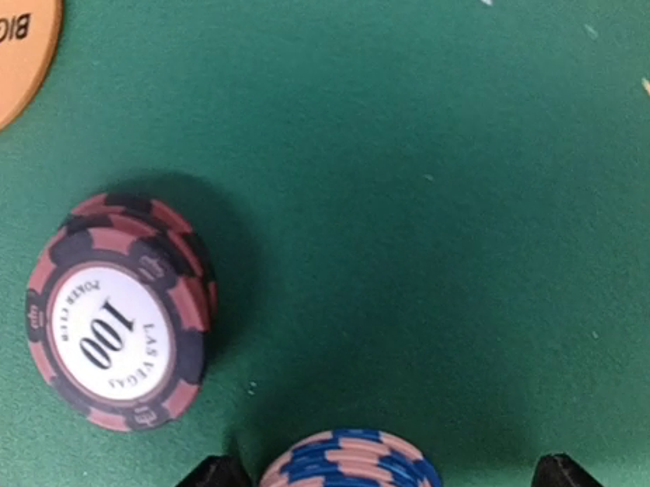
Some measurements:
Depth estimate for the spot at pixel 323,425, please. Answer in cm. about 9.6 cm
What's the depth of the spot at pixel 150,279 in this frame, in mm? about 80 mm
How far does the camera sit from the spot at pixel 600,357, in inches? about 3.6 in
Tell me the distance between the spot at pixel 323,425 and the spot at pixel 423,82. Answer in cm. about 7.3 cm
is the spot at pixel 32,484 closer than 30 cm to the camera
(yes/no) yes
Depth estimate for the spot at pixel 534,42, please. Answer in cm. about 8.4 cm
